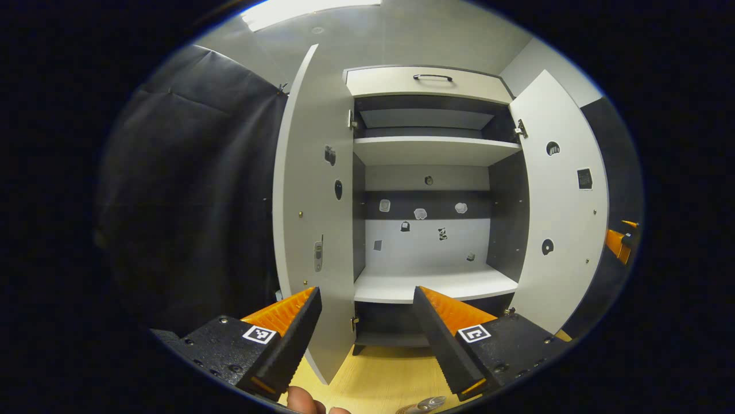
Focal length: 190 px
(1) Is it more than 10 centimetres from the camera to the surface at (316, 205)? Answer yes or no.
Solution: Yes.
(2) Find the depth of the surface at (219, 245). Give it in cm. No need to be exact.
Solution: 46 centimetres.
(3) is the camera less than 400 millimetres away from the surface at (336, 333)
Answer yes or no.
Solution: Yes.
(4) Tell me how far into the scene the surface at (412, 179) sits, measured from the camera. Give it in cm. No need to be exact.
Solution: 65 centimetres.
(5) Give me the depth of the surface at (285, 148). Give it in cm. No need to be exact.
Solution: 17 centimetres.
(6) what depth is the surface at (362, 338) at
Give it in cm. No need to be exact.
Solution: 41 centimetres.
